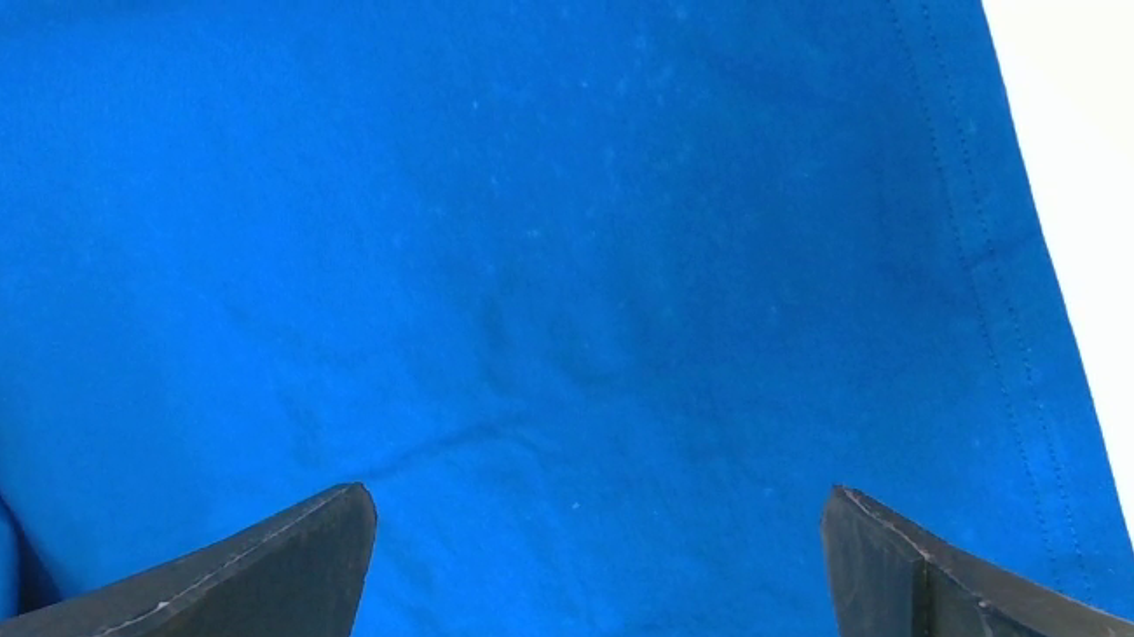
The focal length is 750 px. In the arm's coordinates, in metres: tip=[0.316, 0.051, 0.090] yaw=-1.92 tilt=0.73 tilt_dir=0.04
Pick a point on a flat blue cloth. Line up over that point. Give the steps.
Flat blue cloth: at (583, 264)
Where the gripper would land: (679, 426)
Gap right in the picture ≈ -0.028 m
Gap up in the picture ≈ 0.046 m
Picture right, in the arm's axes = (cos(yaw), sin(yaw)) = (cos(-1.92), sin(-1.92)) = (-0.342, -0.940)
Picture up, in the arm's axes = (-sin(yaw), cos(yaw)) = (0.940, -0.342)
Move = gap right × picture right + gap up × picture up = -0.028 × (-0.342, -0.940) + 0.046 × (0.940, -0.342) = (0.053, 0.011) m
New position = tip + move = (0.316, 0.051) + (0.053, 0.011) = (0.369, 0.062) m
Distance to move = √(0.053² + 0.011²) = 0.054 m
Lined up before moving (within 0.02 m)? 0.054 ≥ 0.02, so no
